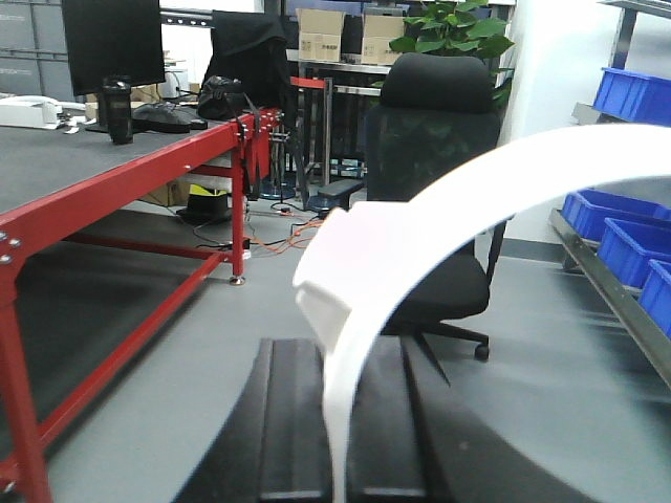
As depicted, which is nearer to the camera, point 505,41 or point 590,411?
point 590,411

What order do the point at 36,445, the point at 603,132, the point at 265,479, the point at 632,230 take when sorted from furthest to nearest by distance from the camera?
the point at 632,230
the point at 36,445
the point at 603,132
the point at 265,479

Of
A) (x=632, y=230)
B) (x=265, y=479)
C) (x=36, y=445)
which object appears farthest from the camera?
(x=632, y=230)

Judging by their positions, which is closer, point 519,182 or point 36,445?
point 519,182

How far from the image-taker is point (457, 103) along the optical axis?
1.905 m

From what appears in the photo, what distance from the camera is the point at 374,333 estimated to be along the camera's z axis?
0.083m

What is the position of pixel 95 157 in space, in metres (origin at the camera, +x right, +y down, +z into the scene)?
(-0.698, -0.226, 1.503)

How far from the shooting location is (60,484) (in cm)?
138.0

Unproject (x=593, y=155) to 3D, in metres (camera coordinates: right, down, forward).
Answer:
(0.042, -0.013, 0.087)

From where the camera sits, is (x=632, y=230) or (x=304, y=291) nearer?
(x=304, y=291)

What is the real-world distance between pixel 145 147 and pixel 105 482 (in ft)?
3.201

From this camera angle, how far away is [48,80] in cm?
222.0

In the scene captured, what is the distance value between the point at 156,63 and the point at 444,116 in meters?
1.095

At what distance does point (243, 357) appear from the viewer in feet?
6.303

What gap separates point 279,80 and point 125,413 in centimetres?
156.9

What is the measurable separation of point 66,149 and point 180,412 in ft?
2.889

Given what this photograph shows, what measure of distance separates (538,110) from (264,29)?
1375 millimetres

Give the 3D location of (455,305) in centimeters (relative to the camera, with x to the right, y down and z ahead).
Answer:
(35.7, 21.3, 160.3)

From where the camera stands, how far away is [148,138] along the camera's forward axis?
5.822 feet

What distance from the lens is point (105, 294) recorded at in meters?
2.276

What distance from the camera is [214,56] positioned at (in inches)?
94.54

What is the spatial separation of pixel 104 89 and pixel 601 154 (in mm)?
1742

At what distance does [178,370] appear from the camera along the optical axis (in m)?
1.838
